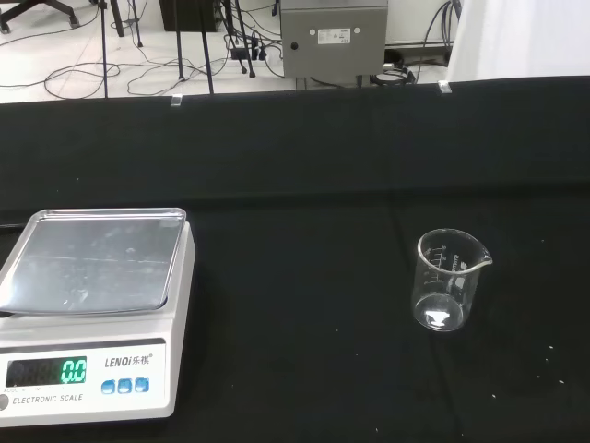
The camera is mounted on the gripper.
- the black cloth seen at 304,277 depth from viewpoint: 0.689 m
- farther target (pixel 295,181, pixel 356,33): pixel 356,33
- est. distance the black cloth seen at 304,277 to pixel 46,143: 0.514 m
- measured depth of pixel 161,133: 0.941 m
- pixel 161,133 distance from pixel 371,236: 0.414 m
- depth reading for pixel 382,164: 0.867 m
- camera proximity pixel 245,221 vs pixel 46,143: pixel 245,221
